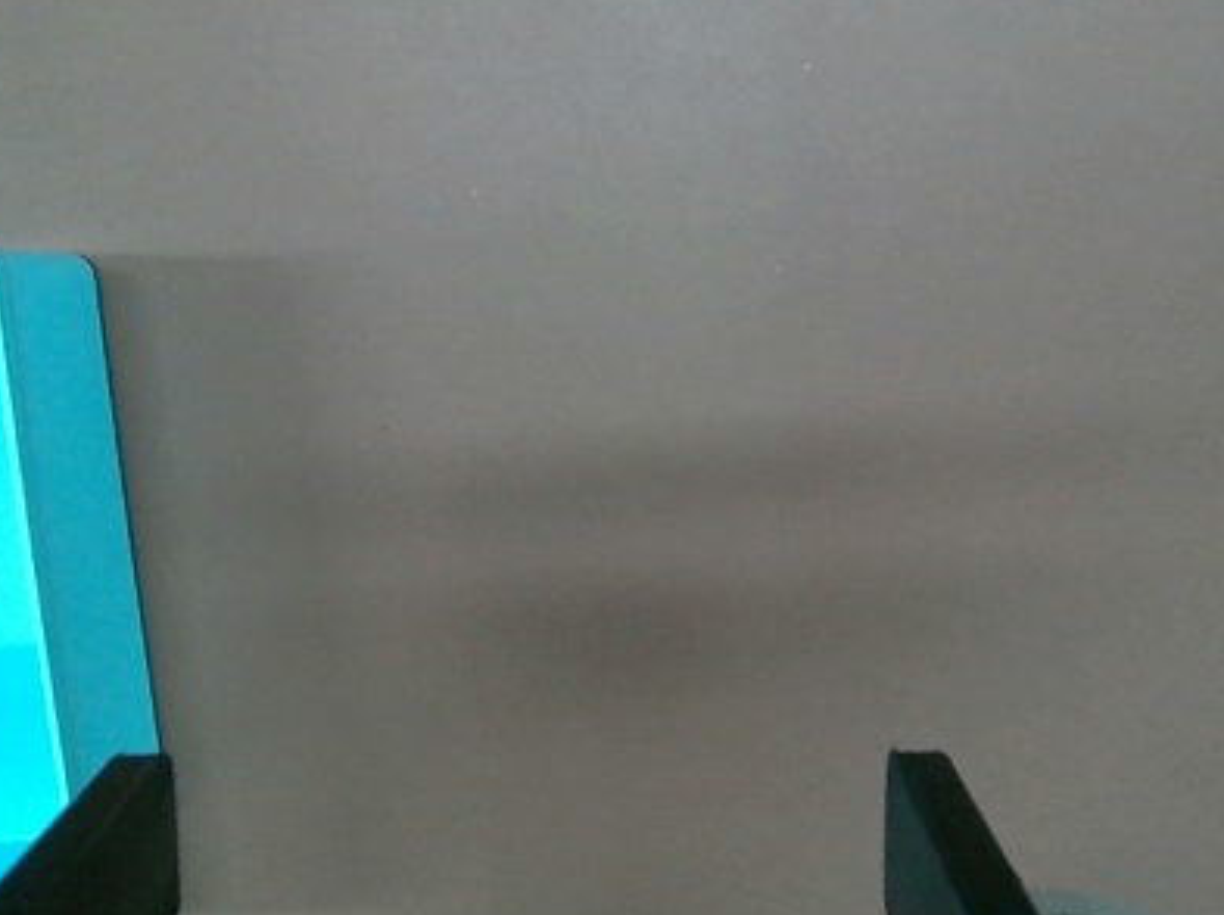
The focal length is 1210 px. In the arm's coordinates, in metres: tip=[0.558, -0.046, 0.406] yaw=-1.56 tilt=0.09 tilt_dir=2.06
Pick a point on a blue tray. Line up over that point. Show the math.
Blue tray: at (76, 524)
Spot straight below the gripper: (662, 335)
Offset right in the picture ~ -0.263 m
Offset up in the picture ~ -0.075 m
Picture right, in the arm's axes = (cos(yaw), sin(yaw)) = (cos(-1.56), sin(-1.56)) = (0.011, -1.000)
Picture up, in the arm's axes = (-sin(yaw), cos(yaw)) = (1.000, 0.011)
Move = offset right * picture right + offset up * picture up = -0.263 * (0.011, -1.000) + (-0.075) * (1.000, 0.011) = (-0.078, 0.262) m
New position = tip + move = (0.558, -0.046) + (-0.078, 0.262) = (0.480, 0.216) m
Distance to move = sqrt((-0.078)**2 + 0.262**2) = 0.273 m
Already lined up (within 0.02 m)? 0.273 >= 0.02, so no
